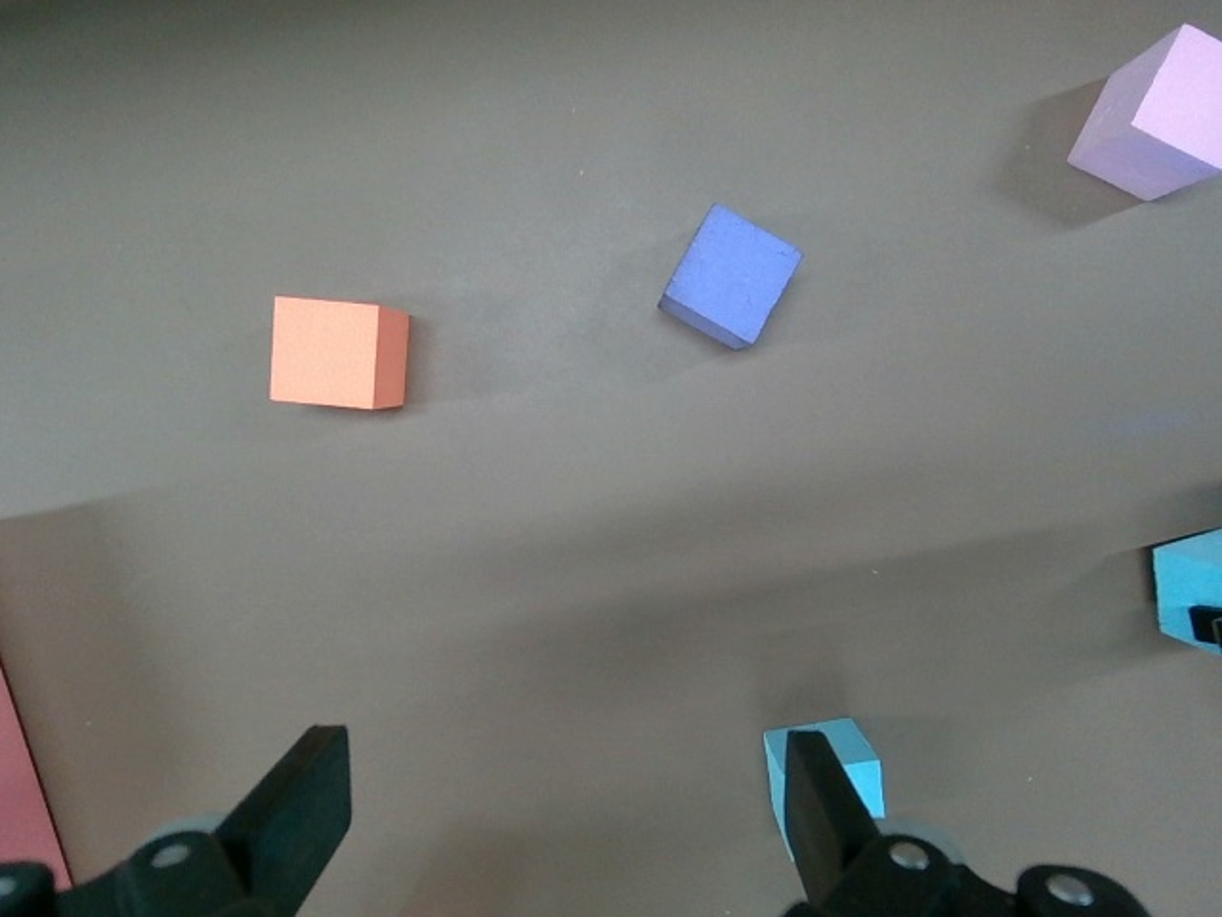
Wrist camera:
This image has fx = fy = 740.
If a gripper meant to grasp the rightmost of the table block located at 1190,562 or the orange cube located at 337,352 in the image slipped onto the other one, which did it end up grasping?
The orange cube.
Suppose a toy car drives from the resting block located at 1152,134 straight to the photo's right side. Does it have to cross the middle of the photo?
No.
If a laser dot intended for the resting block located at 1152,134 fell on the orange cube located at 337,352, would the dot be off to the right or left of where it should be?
Left.
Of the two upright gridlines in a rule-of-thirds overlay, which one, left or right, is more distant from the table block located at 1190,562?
Left.
